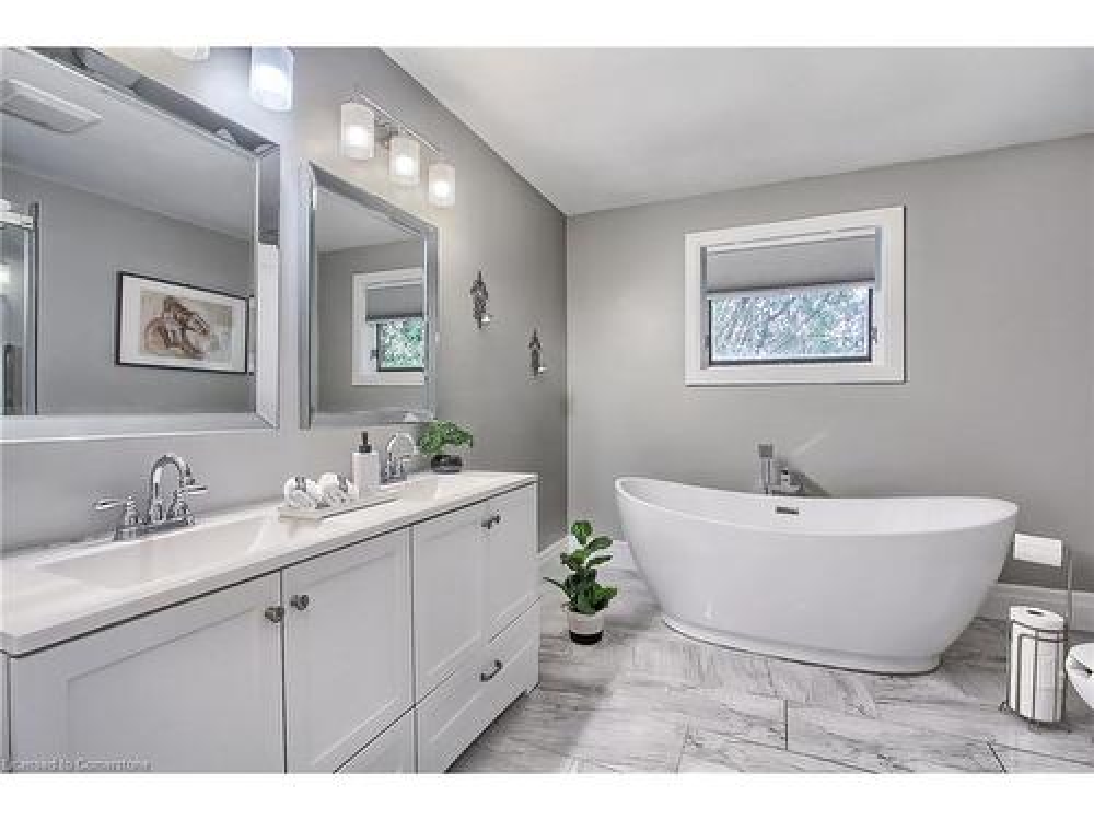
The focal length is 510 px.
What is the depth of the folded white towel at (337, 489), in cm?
133.1
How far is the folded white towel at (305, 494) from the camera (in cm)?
127.1
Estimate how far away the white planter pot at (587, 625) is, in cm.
231.6
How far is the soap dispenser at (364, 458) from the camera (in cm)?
152.7
